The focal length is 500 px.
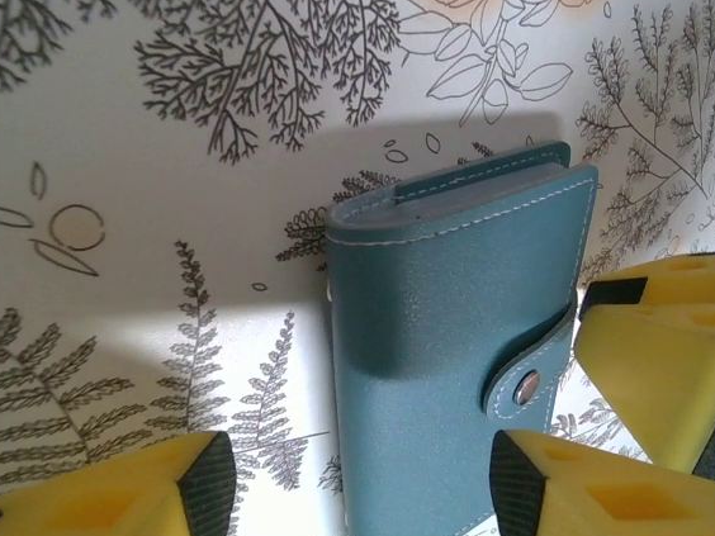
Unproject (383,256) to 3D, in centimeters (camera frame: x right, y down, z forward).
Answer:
(0.5, -0.2, 8.9)

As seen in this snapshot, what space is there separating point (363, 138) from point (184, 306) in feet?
0.15

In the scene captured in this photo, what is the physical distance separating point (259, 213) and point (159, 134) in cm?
2.2

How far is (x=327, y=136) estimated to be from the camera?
93mm

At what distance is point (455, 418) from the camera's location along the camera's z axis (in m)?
0.12

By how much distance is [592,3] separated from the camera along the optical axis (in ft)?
0.41

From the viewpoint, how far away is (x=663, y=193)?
0.608ft

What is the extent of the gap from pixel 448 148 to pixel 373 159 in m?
0.02

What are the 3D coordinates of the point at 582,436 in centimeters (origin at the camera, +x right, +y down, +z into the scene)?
(10.2, 7.7, 22.3)

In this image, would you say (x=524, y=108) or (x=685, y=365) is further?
(x=524, y=108)

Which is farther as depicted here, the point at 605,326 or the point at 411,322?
the point at 605,326

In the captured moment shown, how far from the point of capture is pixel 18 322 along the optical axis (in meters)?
0.07

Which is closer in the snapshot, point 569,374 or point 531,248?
point 531,248

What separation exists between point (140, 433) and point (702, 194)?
228 mm

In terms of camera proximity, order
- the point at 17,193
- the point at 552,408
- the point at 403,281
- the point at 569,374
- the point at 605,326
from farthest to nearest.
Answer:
the point at 569,374 > the point at 552,408 > the point at 605,326 > the point at 403,281 > the point at 17,193

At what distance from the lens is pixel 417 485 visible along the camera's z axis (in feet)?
0.40

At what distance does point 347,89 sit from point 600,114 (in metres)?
0.09

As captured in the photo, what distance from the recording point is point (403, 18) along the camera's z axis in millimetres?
94

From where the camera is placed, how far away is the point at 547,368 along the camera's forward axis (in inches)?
5.12

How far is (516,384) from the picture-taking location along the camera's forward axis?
0.12 meters

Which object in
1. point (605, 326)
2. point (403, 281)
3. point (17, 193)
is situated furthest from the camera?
point (605, 326)

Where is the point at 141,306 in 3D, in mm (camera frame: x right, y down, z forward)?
(-37, 7, 84)

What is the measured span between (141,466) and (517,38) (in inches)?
4.54
